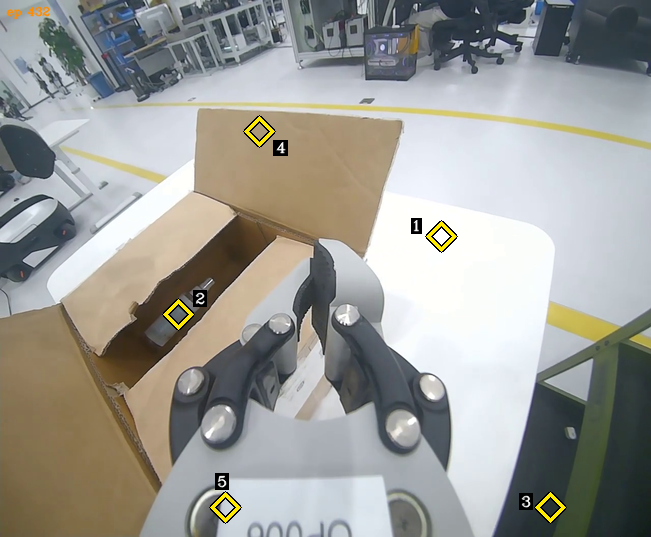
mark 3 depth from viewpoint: 18.2 in.
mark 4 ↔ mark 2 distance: 12.3 in.
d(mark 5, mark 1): 17.9 in.
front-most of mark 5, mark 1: Mark 5.
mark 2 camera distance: 15.9 in.
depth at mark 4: 11.1 in.
